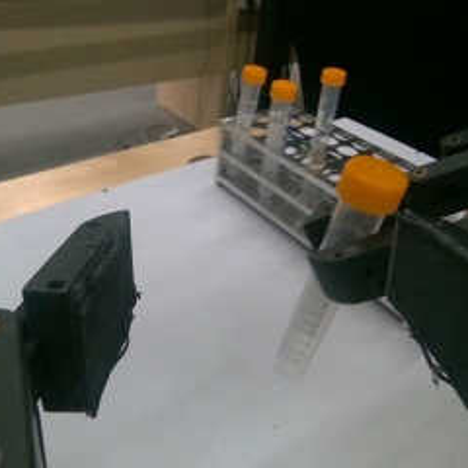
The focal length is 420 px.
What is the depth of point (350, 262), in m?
0.14
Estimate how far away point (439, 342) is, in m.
0.08
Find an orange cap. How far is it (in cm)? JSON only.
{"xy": [371, 186], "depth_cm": 13.2}
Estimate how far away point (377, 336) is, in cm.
31.0
